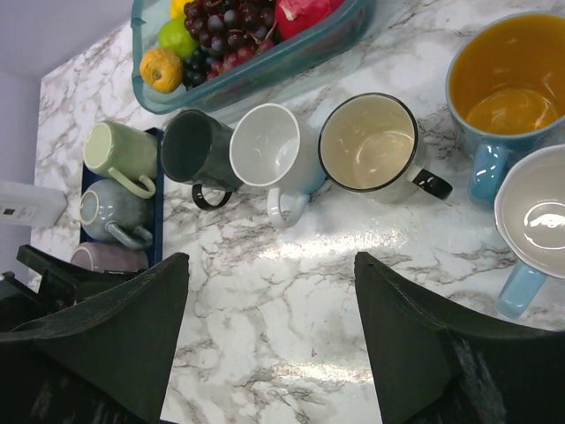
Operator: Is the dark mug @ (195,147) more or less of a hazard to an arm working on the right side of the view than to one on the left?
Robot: less
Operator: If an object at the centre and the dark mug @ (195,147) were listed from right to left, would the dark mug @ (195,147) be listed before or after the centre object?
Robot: after
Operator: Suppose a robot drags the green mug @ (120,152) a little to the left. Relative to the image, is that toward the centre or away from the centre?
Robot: away from the centre
